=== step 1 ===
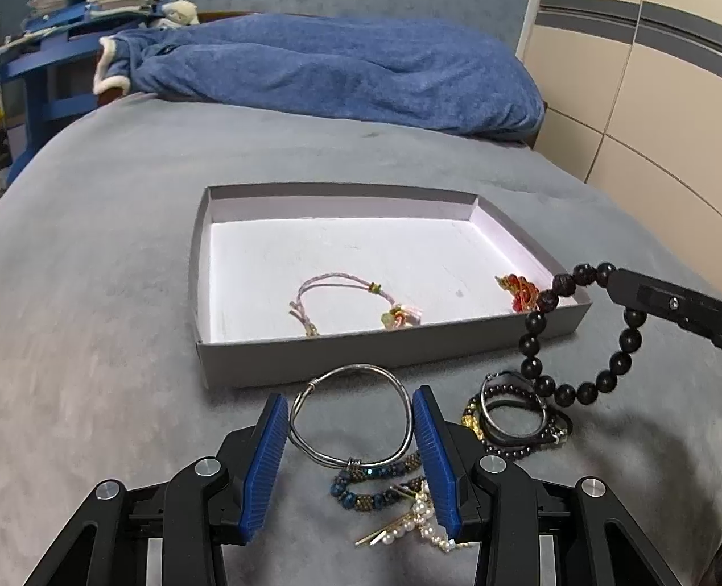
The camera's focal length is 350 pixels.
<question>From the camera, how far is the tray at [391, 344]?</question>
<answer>approximately 0.181 m</answer>
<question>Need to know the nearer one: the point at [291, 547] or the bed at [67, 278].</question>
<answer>the point at [291, 547]</answer>
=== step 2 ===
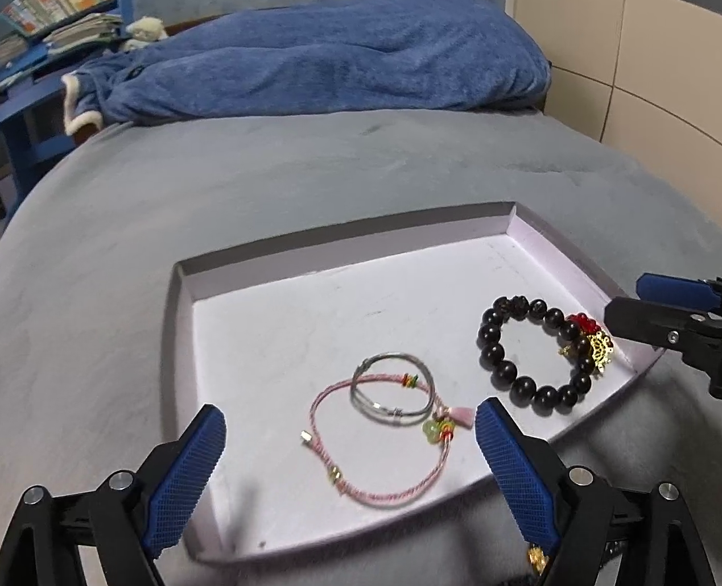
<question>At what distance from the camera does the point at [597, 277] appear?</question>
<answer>approximately 0.229 m</answer>
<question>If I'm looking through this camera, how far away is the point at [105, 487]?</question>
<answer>approximately 0.057 m</answer>
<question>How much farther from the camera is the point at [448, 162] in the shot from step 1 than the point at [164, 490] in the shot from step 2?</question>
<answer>0.554 m</answer>
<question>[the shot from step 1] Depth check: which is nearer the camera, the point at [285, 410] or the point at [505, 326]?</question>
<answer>the point at [285, 410]</answer>
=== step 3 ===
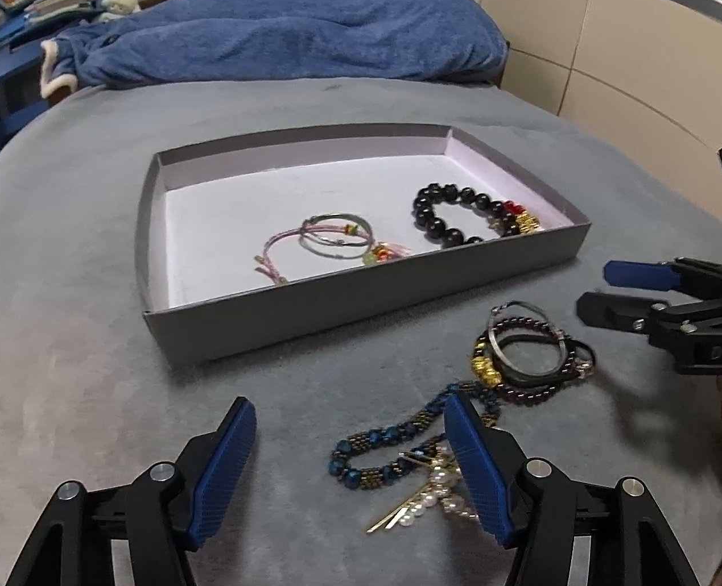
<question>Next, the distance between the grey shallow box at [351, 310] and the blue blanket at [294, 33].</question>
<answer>approximately 0.943 m</answer>
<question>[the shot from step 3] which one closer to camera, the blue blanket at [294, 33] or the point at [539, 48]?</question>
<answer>the blue blanket at [294, 33]</answer>
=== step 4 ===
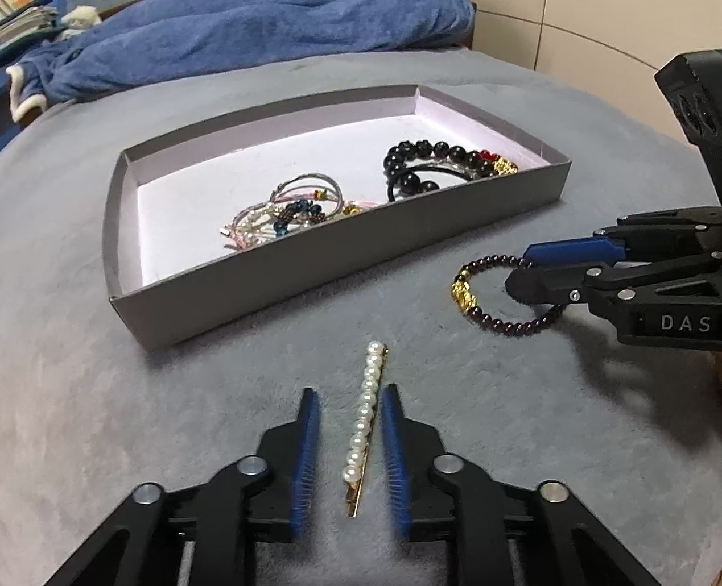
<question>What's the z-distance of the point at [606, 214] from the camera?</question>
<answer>approximately 0.231 m</answer>
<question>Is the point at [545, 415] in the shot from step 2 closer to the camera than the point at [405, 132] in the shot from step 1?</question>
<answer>yes</answer>
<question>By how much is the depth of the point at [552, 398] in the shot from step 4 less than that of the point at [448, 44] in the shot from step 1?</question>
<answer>0.825 m</answer>
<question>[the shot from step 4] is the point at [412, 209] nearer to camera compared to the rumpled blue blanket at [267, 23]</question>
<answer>yes</answer>
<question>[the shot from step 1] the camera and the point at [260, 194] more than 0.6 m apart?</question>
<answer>no</answer>
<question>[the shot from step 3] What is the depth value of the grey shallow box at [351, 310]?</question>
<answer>approximately 0.159 m</answer>
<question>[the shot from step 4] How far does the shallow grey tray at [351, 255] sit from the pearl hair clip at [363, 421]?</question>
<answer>approximately 0.074 m</answer>
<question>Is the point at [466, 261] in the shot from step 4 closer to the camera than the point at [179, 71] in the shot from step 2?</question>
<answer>yes</answer>
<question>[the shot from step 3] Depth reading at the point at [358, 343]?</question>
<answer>approximately 0.162 m</answer>
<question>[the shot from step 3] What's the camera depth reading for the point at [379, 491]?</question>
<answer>approximately 0.111 m</answer>
